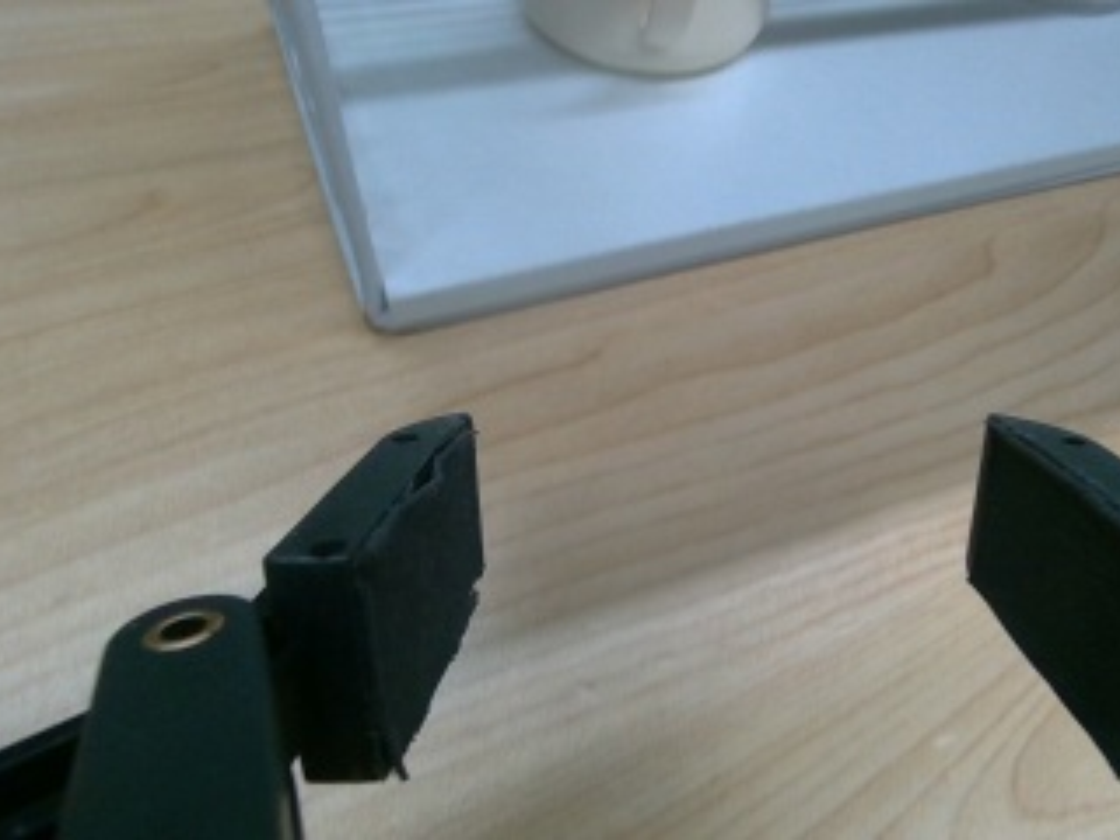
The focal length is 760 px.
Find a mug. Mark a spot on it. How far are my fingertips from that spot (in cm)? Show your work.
Where the fingertips would meet: at (716, 470), depth ~ 11.4 cm
Mug: at (642, 36), depth ~ 23.5 cm
Forward = object depth - fingertip depth = 23.5 - 11.4 = 12.1 cm
Right of the fingertips ~ -1.2 cm
Down from the fingertips ~ -12.7 cm
Distance = sqrt(forward**2 + right**2 + down**2) = sqrt(12.1**2 + (-1.2)**2 + (-12.7)**2) = 17.6 cm
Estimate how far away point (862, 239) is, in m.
0.234
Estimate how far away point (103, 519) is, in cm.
15.3
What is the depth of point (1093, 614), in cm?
7.7
